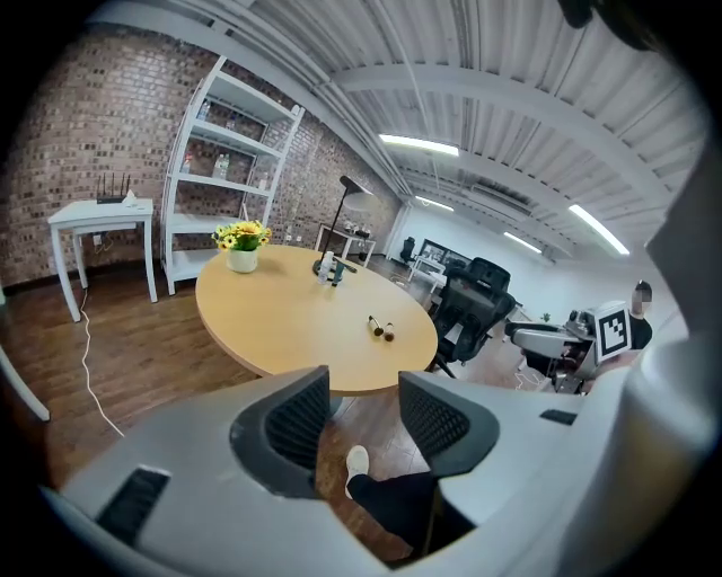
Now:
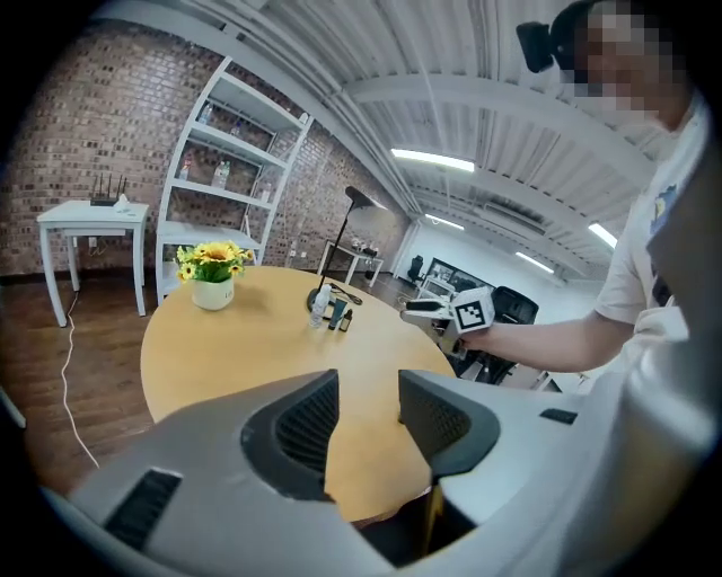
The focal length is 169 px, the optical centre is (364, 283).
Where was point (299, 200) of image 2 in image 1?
[292, 186]
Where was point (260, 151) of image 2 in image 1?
[254, 142]
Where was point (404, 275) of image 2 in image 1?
[396, 256]
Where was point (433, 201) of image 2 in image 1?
[423, 183]
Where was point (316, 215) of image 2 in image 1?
[309, 200]
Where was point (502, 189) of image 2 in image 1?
[488, 172]
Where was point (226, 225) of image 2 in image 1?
[225, 214]
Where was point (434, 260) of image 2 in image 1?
[426, 241]
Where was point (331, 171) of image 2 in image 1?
[321, 157]
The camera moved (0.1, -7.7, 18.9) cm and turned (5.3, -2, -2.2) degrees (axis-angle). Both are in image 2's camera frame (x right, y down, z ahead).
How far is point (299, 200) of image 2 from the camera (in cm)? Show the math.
In image 1: (292, 186)
Lens distortion: too large to triangulate
Depth by eye ≈ 236.3 cm
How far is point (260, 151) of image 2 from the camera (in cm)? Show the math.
In image 1: (254, 142)
Lens distortion: too large to triangulate
Depth by eye ≈ 109.0 cm
